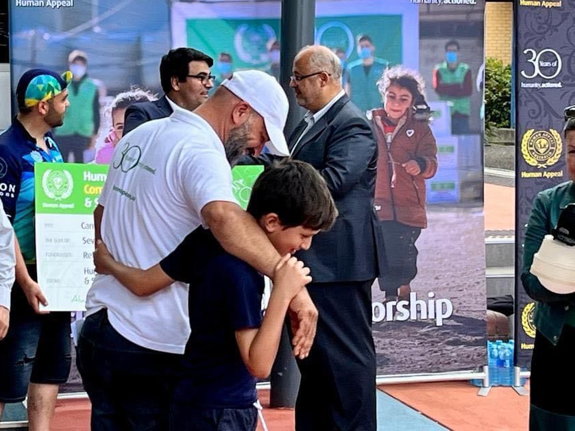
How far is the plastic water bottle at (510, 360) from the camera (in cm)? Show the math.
Edge pixels: (509, 340), (510, 385)
True span ≈ 26.9 cm
Span in pixels = √((510 - 509)² + (385 - 340)²) = 45 px
Focal length ≈ 1050 px
Distance = focal length × true span / span in pixels = 1050 × 26.9 / 45 = 627.7 cm
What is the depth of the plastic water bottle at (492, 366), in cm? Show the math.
Edge pixels: (491, 341), (493, 386)
True span ≈ 26.7 cm
Span in pixels = √((493 - 491)² + (386 - 341)²) = 45 px
Distance = focal length × true span / span in pixels = 1050 × 26.7 / 45 = 623.0 cm
